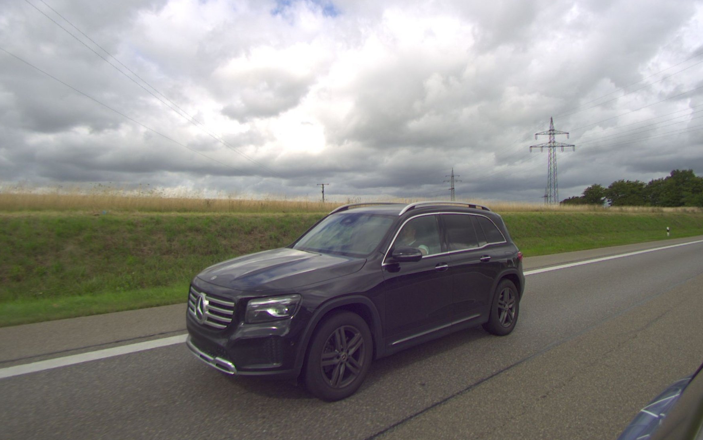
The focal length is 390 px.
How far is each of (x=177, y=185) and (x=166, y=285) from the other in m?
7.20

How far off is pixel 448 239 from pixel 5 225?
30.8ft

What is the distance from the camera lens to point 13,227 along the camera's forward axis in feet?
27.5

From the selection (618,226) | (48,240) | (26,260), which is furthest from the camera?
(618,226)

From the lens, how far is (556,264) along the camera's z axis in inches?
503

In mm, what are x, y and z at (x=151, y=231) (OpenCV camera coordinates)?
(-5234, 276, 10097)

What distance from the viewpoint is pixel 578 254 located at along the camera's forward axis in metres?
16.7

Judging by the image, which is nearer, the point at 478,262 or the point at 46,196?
the point at 478,262

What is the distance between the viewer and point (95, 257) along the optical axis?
28.6 feet

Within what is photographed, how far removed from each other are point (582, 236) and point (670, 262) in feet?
47.7

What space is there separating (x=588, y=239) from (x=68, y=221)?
28.3 metres

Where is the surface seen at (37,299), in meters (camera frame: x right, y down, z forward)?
(-5.77, 1.40, 7.04)

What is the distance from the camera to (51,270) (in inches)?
312

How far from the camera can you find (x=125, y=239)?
9.46 metres

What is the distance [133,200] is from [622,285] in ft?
46.0

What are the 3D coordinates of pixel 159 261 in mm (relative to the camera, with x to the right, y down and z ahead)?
(-4697, 965, 9473)

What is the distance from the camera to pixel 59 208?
10.9m

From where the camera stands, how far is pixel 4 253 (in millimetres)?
7754

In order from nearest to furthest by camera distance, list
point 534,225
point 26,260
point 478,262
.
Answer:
1. point 478,262
2. point 26,260
3. point 534,225

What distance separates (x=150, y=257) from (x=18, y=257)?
2.51 m

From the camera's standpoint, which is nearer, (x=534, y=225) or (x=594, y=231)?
(x=534, y=225)

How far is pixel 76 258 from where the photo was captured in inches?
332

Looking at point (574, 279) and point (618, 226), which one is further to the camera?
point (618, 226)
